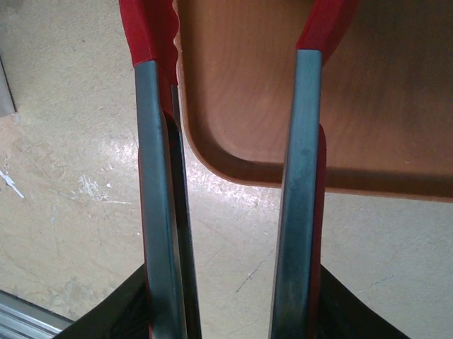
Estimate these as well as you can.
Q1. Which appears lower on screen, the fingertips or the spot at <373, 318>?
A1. the spot at <373, 318>

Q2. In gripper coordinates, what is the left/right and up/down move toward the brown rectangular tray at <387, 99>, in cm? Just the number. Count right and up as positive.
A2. (+7.4, +4.1)

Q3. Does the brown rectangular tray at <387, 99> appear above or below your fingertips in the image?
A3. above

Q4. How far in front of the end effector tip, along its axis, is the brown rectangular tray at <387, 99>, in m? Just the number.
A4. 0.063

